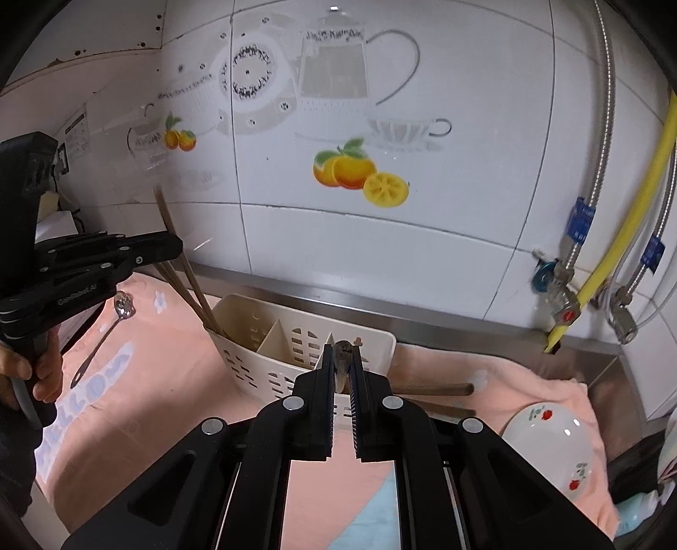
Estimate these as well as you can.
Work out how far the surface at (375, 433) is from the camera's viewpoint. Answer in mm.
67
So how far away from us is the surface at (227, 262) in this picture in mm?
366
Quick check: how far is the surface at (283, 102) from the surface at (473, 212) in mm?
222
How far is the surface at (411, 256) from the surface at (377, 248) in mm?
39
